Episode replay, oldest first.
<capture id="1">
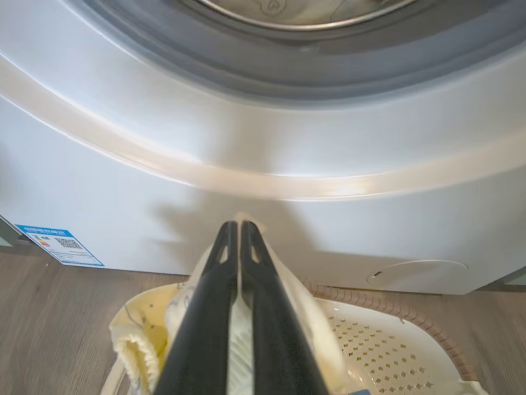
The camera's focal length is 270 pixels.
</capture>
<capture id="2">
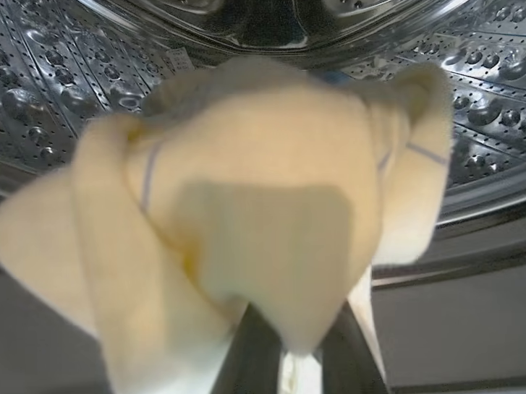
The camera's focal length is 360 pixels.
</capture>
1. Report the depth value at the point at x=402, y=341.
About 5.8 in.
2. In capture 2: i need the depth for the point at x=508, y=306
About 5.1 in.
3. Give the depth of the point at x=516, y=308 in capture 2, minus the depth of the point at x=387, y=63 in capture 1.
-0.9 in.
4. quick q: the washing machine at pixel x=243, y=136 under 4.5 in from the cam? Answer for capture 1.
No.
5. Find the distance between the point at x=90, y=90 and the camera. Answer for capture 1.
About 6.3 in.
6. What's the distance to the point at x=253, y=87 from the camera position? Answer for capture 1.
About 6.4 in.
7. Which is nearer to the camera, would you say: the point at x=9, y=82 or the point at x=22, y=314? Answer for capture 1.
The point at x=9, y=82.
